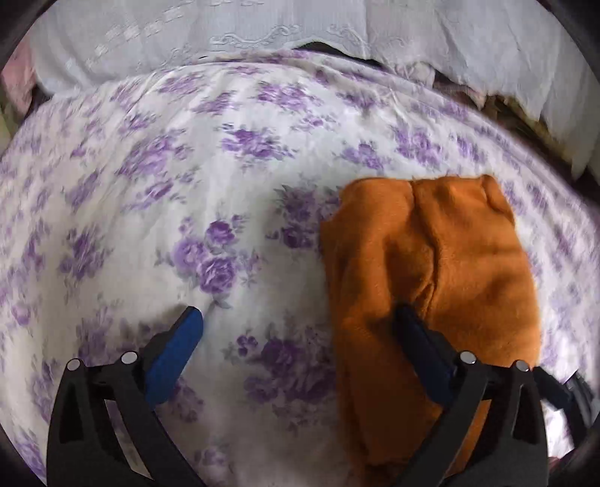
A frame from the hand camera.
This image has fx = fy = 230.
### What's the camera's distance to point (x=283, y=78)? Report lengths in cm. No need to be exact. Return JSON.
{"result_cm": 23}

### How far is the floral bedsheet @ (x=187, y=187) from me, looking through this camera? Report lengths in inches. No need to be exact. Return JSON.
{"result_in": 5}

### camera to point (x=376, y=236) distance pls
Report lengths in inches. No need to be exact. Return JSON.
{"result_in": 4}

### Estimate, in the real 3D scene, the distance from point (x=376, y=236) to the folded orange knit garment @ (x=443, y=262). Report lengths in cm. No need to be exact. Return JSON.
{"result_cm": 4}

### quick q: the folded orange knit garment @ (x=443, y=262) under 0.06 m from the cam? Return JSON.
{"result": false}

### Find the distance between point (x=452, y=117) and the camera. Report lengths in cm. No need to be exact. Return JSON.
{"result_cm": 24}

